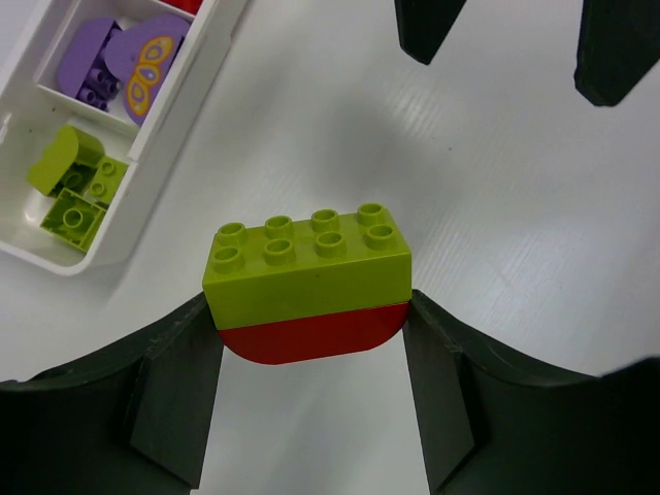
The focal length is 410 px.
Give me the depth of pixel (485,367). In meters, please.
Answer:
0.076
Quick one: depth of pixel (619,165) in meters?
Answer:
0.318
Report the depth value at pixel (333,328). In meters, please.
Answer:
0.131
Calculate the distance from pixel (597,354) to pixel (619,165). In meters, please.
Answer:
0.149
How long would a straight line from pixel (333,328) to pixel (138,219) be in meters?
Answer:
0.208
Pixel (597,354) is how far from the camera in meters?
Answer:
0.301
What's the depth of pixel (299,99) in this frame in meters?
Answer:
0.312
